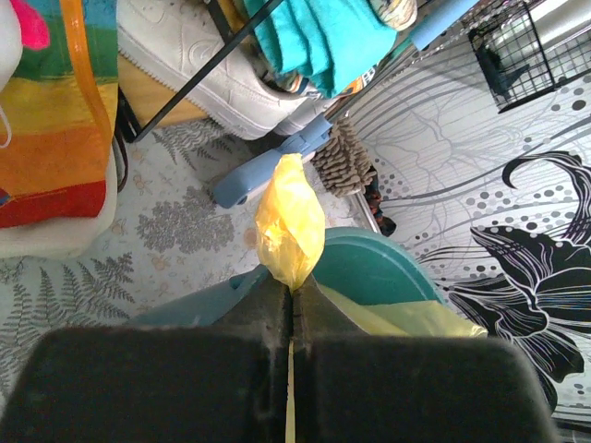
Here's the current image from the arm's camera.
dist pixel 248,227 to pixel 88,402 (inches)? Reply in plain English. Going straight from pixel 248,227 to pixel 88,402 covers 19.6 in.
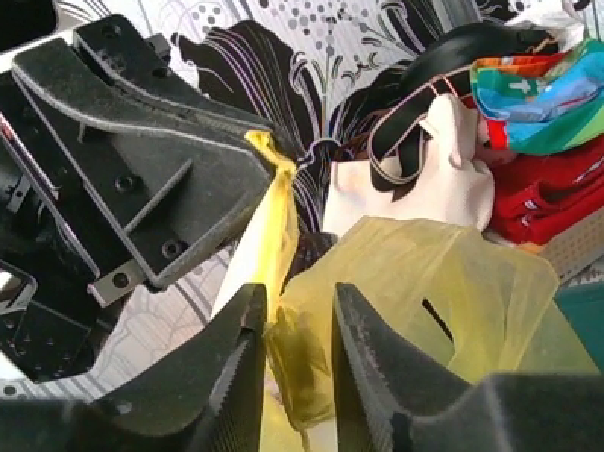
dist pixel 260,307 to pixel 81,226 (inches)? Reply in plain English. Going straight from pixel 260,307 to pixel 81,226 covers 4.6 in.
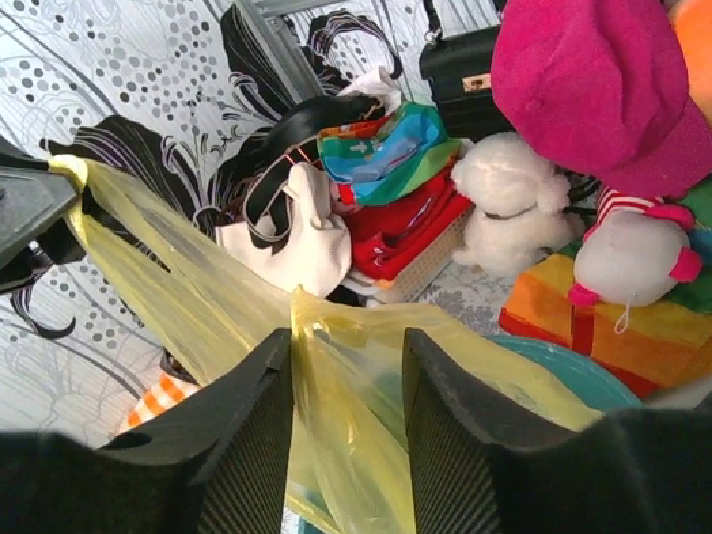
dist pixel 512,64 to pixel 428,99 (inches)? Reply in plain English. Going straight from pixel 512,64 to pixel 428,99 covers 13.6 in.
